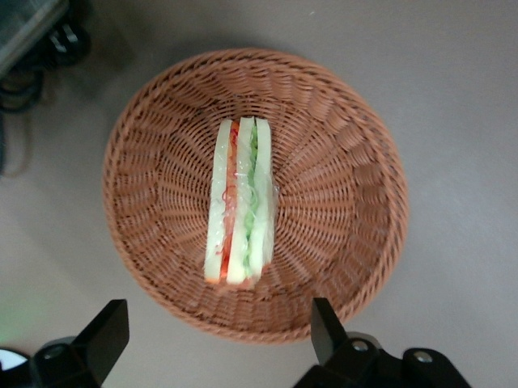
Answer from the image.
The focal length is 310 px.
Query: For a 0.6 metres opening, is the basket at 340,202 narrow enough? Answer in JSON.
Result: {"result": true}
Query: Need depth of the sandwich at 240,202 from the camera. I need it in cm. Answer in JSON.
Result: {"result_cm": 24.8}
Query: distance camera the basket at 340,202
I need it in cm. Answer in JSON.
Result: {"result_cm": 31.5}
